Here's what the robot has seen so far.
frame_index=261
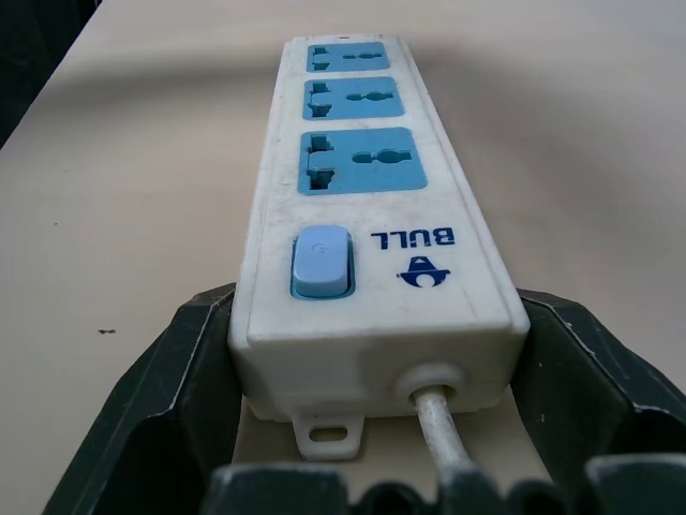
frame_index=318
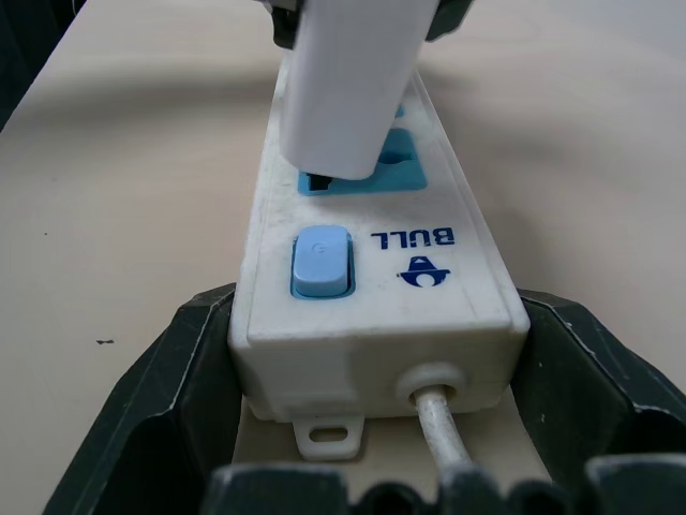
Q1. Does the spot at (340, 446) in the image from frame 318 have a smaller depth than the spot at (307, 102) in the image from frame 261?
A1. yep

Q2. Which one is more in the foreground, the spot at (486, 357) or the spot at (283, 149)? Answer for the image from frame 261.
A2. the spot at (486, 357)

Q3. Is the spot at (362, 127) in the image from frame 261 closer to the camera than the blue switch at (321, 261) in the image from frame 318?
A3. nope

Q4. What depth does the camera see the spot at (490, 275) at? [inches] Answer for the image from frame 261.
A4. approximately 3.2 inches

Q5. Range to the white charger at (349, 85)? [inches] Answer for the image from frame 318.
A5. approximately 3.2 inches

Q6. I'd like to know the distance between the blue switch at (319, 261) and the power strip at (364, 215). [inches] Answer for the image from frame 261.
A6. approximately 0.8 inches

